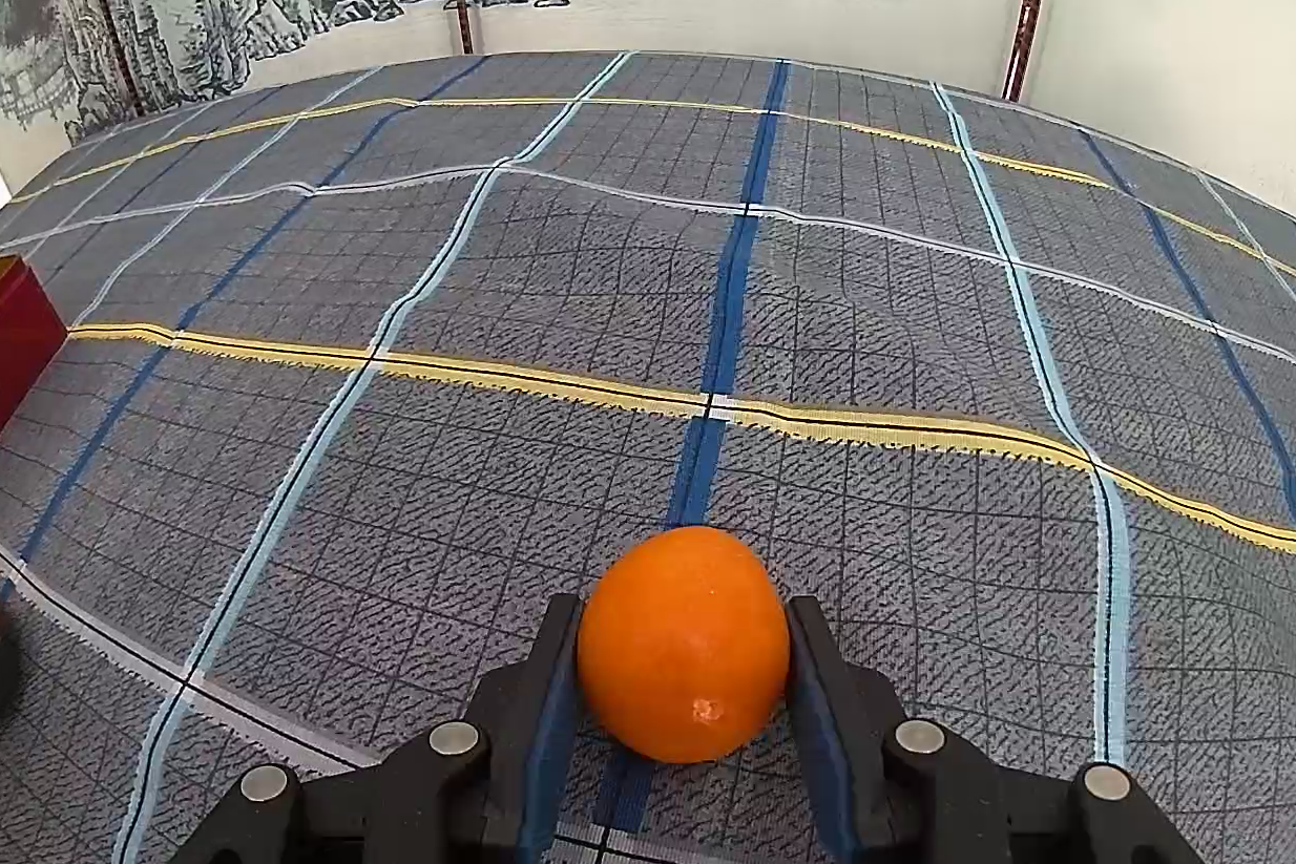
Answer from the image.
Input: For a 5 cm opening, is the smooth bright mandarin orange @ <681, 627> narrow enough? (Y/N)
Output: Y.
